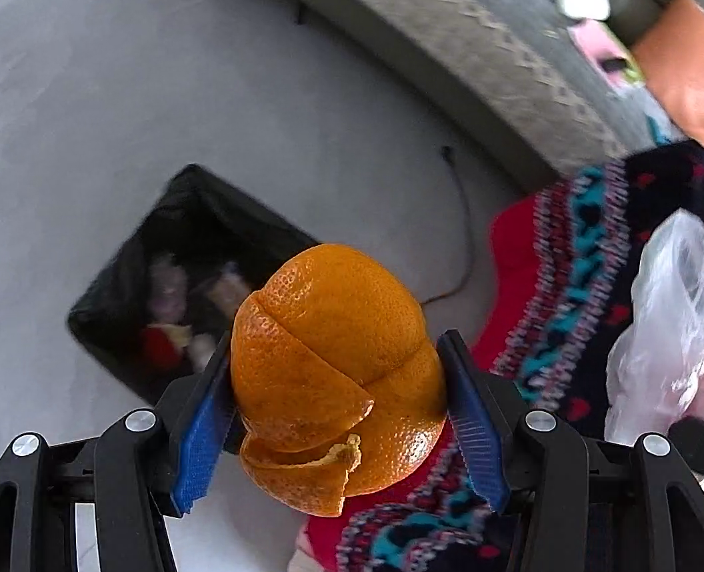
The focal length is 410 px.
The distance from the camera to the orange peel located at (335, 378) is 3 in.
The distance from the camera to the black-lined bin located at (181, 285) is 27 in.
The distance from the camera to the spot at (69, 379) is 25 in.
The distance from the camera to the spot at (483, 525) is 15 in.
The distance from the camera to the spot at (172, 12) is 35 in.
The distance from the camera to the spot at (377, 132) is 38 in.
